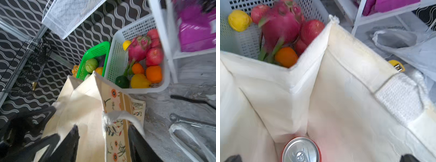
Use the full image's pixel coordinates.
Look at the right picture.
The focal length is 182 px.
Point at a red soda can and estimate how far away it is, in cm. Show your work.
Location: (300, 161)
Edge pixels: (281, 161), (321, 161)
Apparent size = 321 - 281 = 40 px
True size ≈ 5.8 cm
Depth = focal length · true size / apparent size = 182 · 5.8 / 40 = 26.4 cm
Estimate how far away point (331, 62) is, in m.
0.191
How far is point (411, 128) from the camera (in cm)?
16.7
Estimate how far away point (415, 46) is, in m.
0.464
